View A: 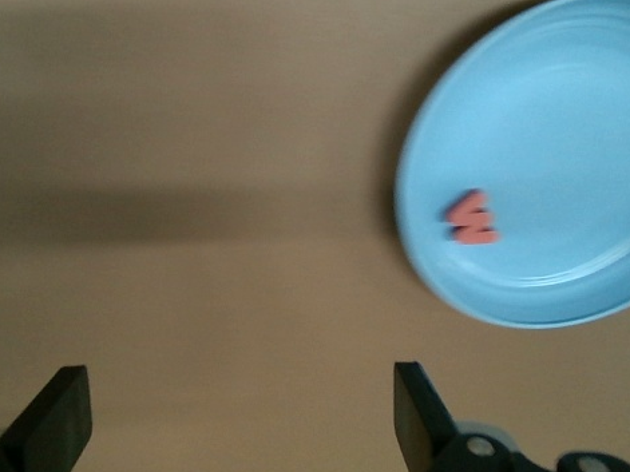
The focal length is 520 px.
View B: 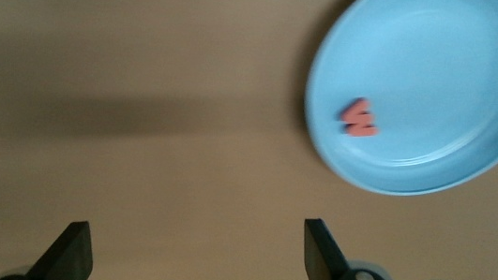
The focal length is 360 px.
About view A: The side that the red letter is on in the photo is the right.
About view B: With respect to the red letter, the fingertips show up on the left side of the frame.
